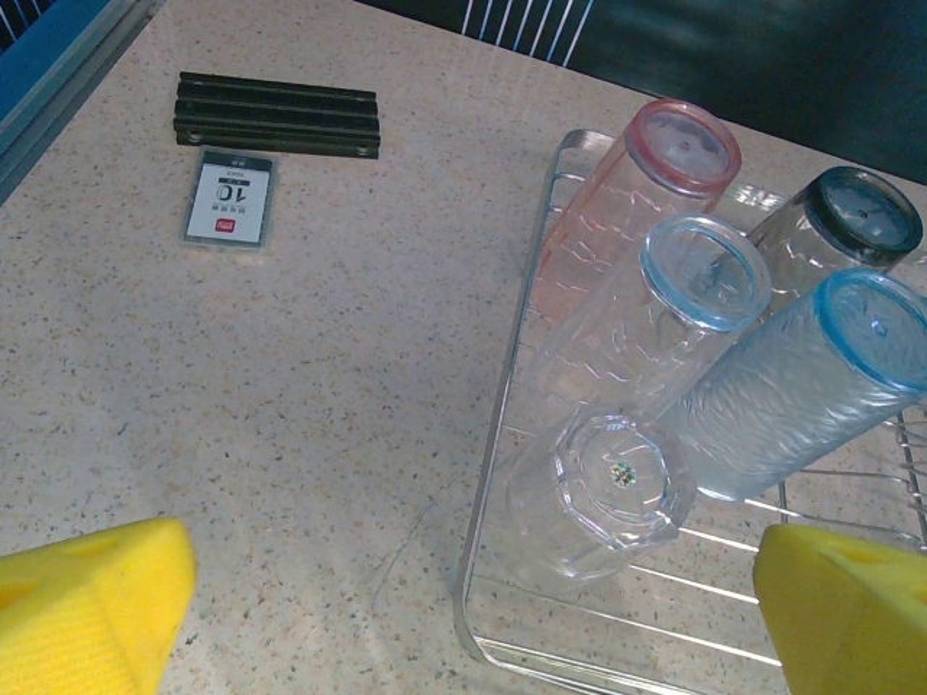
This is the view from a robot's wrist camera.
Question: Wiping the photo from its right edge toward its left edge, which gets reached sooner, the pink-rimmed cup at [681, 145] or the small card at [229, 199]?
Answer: the pink-rimmed cup

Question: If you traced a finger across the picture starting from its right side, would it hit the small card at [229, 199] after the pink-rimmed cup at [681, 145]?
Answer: yes

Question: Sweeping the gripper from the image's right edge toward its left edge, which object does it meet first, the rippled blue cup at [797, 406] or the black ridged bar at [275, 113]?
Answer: the rippled blue cup

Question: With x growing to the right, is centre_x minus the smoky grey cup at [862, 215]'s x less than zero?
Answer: yes

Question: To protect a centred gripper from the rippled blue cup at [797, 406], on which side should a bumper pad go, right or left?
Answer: right

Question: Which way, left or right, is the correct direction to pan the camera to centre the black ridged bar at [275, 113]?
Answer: left

